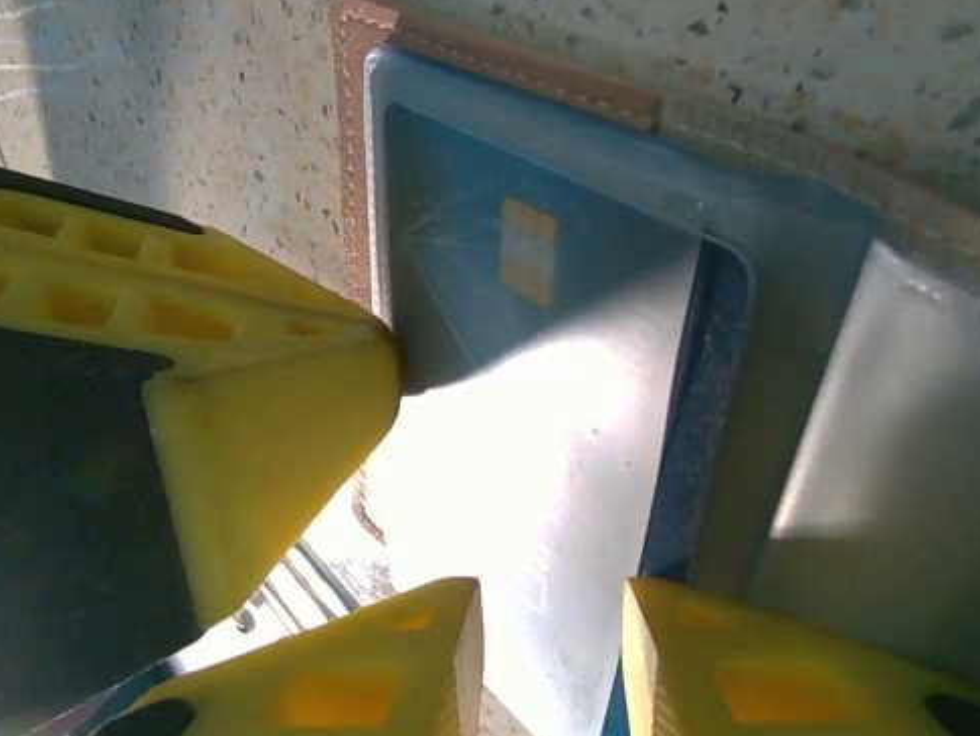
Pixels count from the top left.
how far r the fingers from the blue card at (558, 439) 0.8 inches
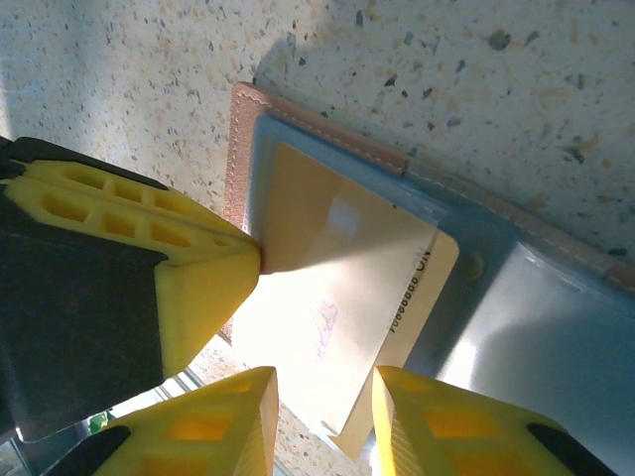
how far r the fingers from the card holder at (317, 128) 2.6 inches
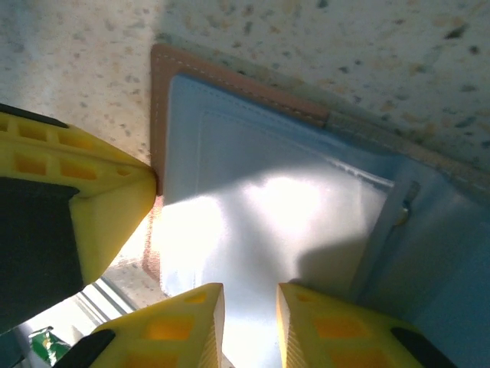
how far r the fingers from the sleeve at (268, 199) 1.3 inches
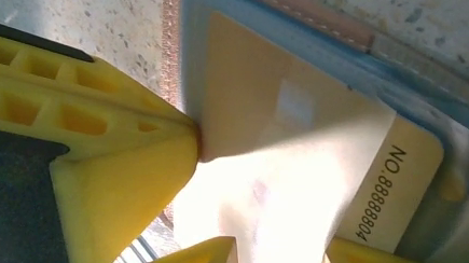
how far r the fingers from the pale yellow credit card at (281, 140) 1.0 inches
